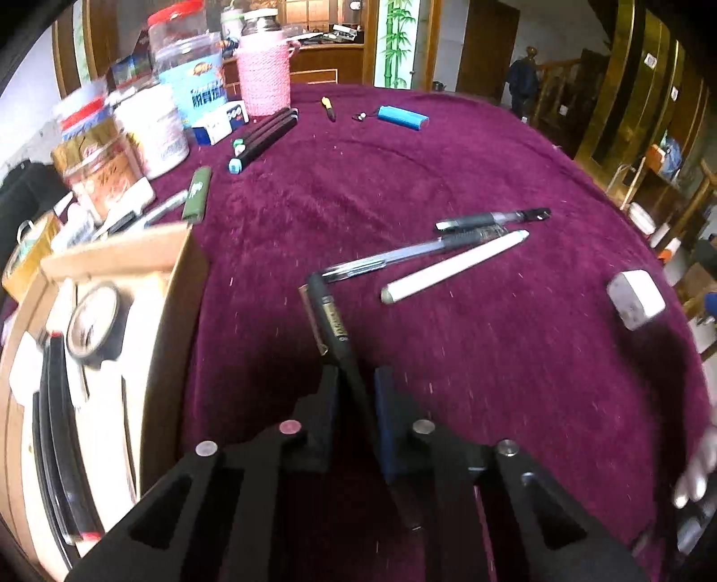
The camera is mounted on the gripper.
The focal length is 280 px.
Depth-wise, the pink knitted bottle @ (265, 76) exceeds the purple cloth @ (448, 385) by 15.2 centimetres.
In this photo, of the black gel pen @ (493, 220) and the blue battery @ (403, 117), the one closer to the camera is the black gel pen.
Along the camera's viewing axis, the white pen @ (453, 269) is 16.5 centimetres out.
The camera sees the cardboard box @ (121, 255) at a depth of 13.0 centimetres.
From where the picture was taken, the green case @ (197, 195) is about 20.0 centimetres away.
